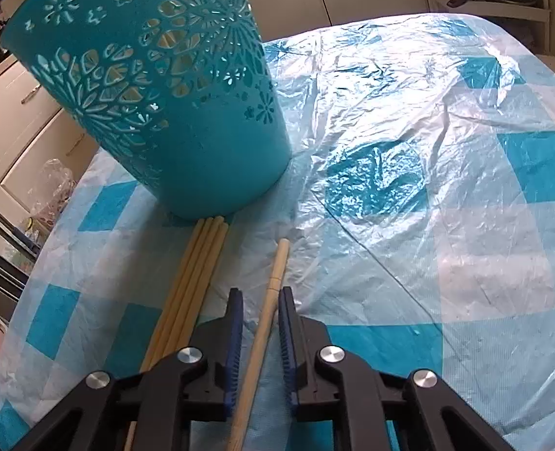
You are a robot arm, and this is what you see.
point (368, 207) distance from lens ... 146 mm.
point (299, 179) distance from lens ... 174 mm.
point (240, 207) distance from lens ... 175 mm.
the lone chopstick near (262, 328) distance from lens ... 124 mm.
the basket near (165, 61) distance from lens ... 101 mm.
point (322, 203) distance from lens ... 158 mm.
